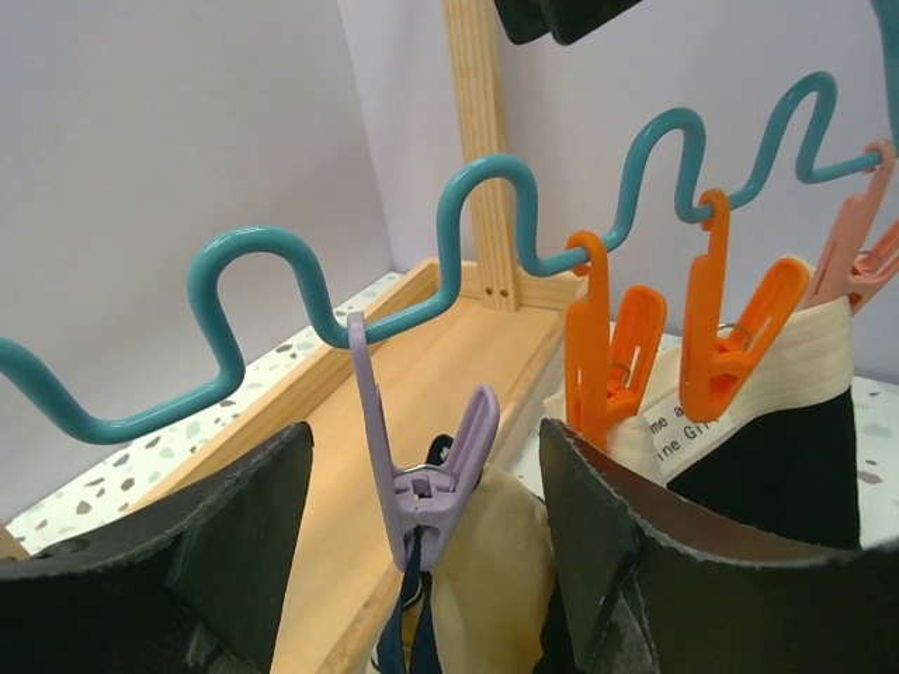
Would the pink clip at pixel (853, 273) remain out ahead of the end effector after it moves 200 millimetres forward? nope
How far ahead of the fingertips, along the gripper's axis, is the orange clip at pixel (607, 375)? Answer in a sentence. Depth-wise, along the approach, the orange clip at pixel (607, 375) lies in front of the fingers by 10 millimetres.
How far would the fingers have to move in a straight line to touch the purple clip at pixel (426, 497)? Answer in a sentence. The Euclidean distance from the gripper fingertips to the purple clip at pixel (426, 497) is 20 millimetres.
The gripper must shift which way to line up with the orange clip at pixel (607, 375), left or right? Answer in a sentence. From the hand's current position, the orange clip at pixel (607, 375) is to the right.
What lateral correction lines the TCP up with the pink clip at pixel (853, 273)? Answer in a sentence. Measured sideways from the fingers, the position of the pink clip at pixel (853, 273) is 160 millimetres to the right.
